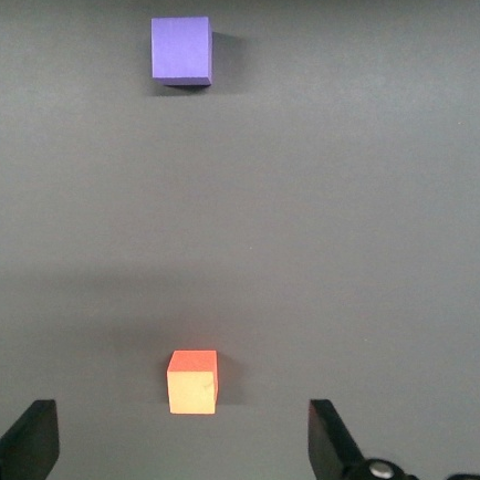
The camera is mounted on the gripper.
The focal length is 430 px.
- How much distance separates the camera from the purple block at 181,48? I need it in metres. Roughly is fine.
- 0.46 metres.
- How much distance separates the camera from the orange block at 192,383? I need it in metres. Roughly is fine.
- 0.56 metres.
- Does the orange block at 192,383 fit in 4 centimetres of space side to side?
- No.
